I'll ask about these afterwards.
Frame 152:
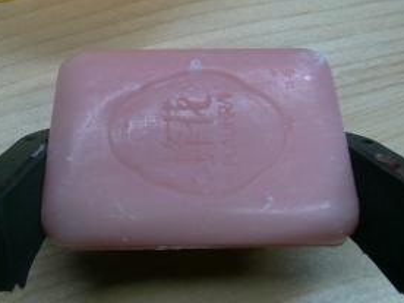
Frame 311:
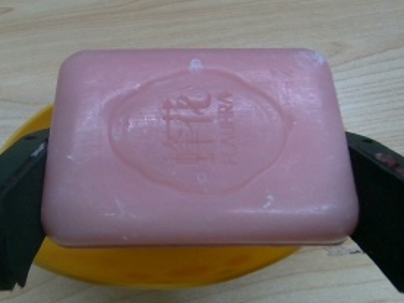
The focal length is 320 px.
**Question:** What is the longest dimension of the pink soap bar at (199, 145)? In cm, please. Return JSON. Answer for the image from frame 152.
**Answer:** {"answer_cm": 7.1}

